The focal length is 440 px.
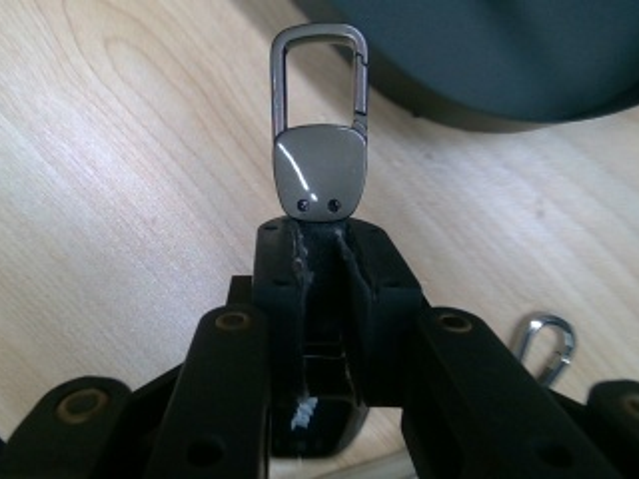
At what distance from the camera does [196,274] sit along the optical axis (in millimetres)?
159

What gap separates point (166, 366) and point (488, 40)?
0.547 feet

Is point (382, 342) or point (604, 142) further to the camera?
point (604, 142)

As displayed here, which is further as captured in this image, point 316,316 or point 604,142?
point 604,142

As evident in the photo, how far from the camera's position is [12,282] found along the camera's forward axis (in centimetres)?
15.3

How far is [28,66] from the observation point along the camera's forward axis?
0.476ft

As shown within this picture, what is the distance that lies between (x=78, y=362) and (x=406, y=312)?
138 mm

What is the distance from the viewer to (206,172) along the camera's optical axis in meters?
0.15

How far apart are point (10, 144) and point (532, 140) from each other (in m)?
0.19

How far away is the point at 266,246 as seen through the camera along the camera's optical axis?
3.62 inches

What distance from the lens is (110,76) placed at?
0.486ft

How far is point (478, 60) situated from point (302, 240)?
10.6 centimetres

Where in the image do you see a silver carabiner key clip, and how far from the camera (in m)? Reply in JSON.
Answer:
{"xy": [320, 150], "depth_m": 0.093}

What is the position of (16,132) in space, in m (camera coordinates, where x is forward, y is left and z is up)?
(0.147, 0.109, 0.039)

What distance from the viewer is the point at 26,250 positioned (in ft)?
0.50

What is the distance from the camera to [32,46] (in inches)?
5.68

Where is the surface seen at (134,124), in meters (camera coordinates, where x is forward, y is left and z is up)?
(0.151, 0.067, 0.041)

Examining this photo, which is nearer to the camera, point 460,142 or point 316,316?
point 316,316
